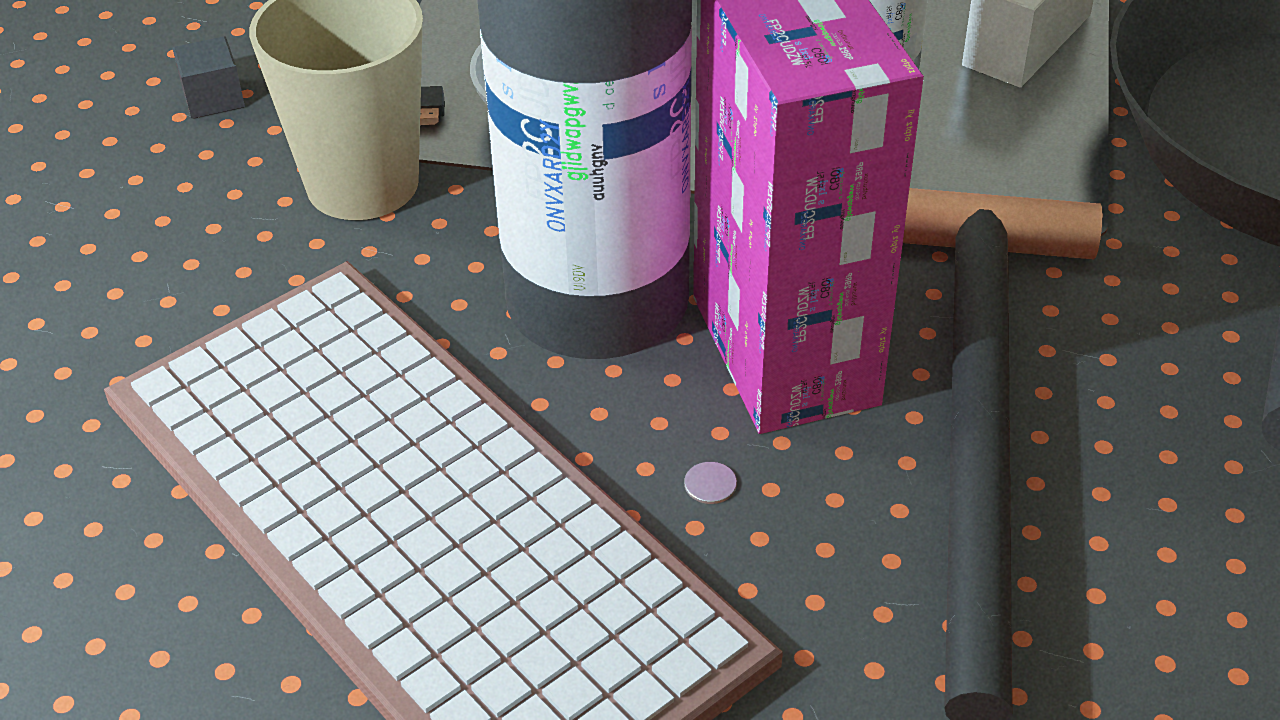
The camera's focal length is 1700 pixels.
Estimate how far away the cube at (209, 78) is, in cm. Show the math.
Physical size ≈ 3.9 cm
Opposite edges: (200, 41), (217, 112)
Apparent size = √((217 - 200)² + (112 - 41)²) = 73 px
Depth = focal length · physical size / apparent size = 1700 · 3.9 / 73 = 90.8 cm
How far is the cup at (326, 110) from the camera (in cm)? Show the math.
Physical size ≈ 6.8 cm
Opposite edges: (276, 110), (419, 110)
Apparent size = 419 - 276 = 143 px
Depth = focal length · physical size / apparent size = 1700 · 6.8 / 143 = 80.8 cm
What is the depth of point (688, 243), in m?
0.78
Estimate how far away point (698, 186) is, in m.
0.76
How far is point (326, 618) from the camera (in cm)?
66.6
